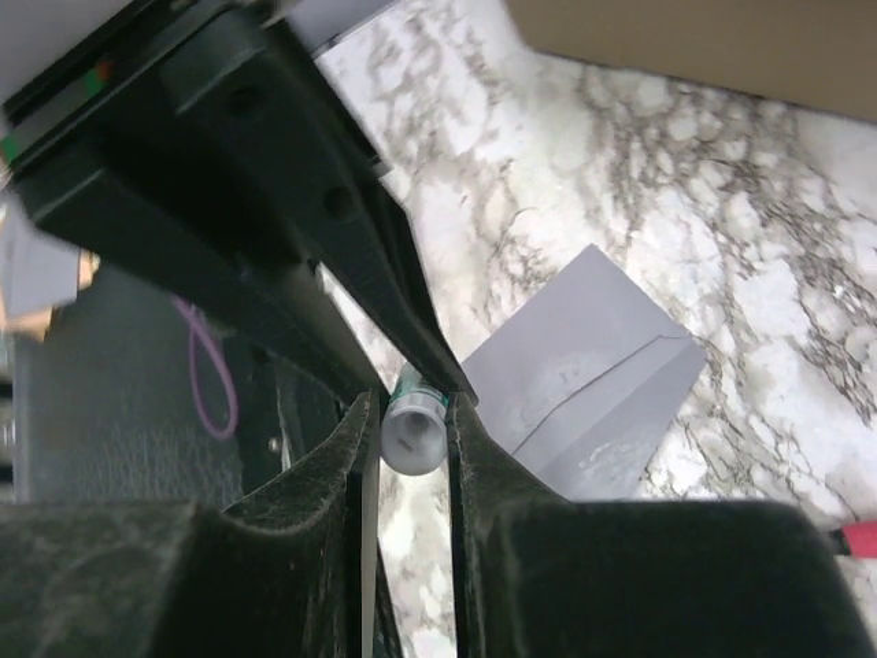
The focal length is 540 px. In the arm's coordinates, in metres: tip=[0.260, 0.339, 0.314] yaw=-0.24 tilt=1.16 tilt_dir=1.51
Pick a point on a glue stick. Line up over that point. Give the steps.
Glue stick: at (413, 431)
Going straight down, the gripper lands at: (588, 446)
Offset right in the picture ≈ -0.001 m
Offset up in the picture ≈ -0.008 m, ignoring height (the point only appears above the landing spot because of the viewpoint)
Picture right, in the arm's axes = (cos(yaw), sin(yaw)) = (cos(-0.24), sin(-0.24)) = (0.971, -0.238)
Picture up, in the arm's axes = (-sin(yaw), cos(yaw)) = (0.238, 0.971)
Move = offset right × picture right + offset up × picture up = -0.001 × (0.971, -0.238) + (-0.008) × (0.238, 0.971) = (-0.003, -0.008) m
New position = tip + move = (0.260, 0.339) + (-0.003, -0.008) = (0.257, 0.331) m
Distance to move = √((-0.003)² + (-0.008)²) = 0.009 m
Lined up to begin with (within 0.02 m)? 0.009 < 0.02, so yes
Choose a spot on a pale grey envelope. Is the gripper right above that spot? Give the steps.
Pale grey envelope: at (583, 380)
Going straight down, the gripper lands at: (588, 446)
Offset right in the picture ≈ 0.000 m
Offset up in the picture ≈ 0.051 m
Picture right, in the arm's axes = (cos(yaw), sin(yaw)) = (cos(-0.24), sin(-0.24)) = (0.971, -0.238)
Picture up, in the arm's axes = (-sin(yaw), cos(yaw)) = (0.238, 0.971)
Move = offset right × picture right + offset up × picture up = 0.000 × (0.971, -0.238) + 0.051 × (0.238, 0.971) = (0.012, 0.050) m
New position = tip + move = (0.260, 0.339) + (0.012, 0.050) = (0.272, 0.389) m
Distance to move = √(0.012² + 0.050²) = 0.051 m
Lined up (within 0.02 m)? 0.051 ≥ 0.02, so no
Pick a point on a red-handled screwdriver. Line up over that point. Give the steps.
Red-handled screwdriver: at (854, 540)
Going straight down, the gripper lands at: (588, 446)
Offset right in the picture ≈ 0.157 m
Offset up in the picture ≈ -0.064 m
Picture right, in the arm's axes = (cos(yaw), sin(yaw)) = (cos(-0.24), sin(-0.24)) = (0.971, -0.238)
Picture up, in the arm's axes = (-sin(yaw), cos(yaw)) = (0.238, 0.971)
Move = offset right × picture right + offset up × picture up = 0.157 × (0.971, -0.238) + (-0.064) × (0.238, 0.971) = (0.137, -0.100) m
New position = tip + move = (0.260, 0.339) + (0.137, -0.100) = (0.397, 0.239) m
Distance to move = √(0.137² + (-0.100)²) = 0.170 m
Lined up to begin with (within 0.02 m)? 0.170 ≥ 0.02, so no
